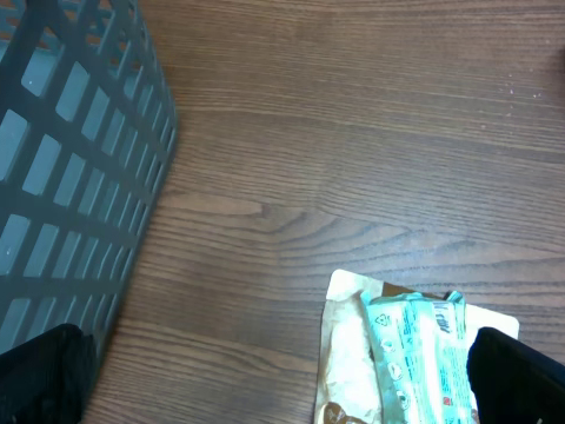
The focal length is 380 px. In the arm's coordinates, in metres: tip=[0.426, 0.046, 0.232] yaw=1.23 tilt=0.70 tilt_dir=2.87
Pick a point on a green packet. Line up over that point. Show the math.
Green packet: at (417, 324)
Going straight down, the gripper lands at: (287, 320)
Error right in the image ≈ 0.097 m
Error up in the image ≈ -0.002 m
Image right, in the arm's axes = (cos(yaw), sin(yaw)) = (cos(1.23), sin(1.23)) = (0.334, 0.942)
Image up, in the arm's axes = (-sin(yaw), cos(yaw)) = (-0.942, 0.334)
Move = error right * image right + error up * image up = 0.097 * (0.334, 0.942) + (-0.002) * (-0.942, 0.334) = (0.034, 0.091) m
Target = tip + move = (0.426, 0.046) + (0.034, 0.091) = (0.460, 0.137) m
Distance to move = sqrt(0.034^2 + 0.091^2) = 0.097 m
Already lined up (within 0.02 m)? 0.097 >= 0.02, so no
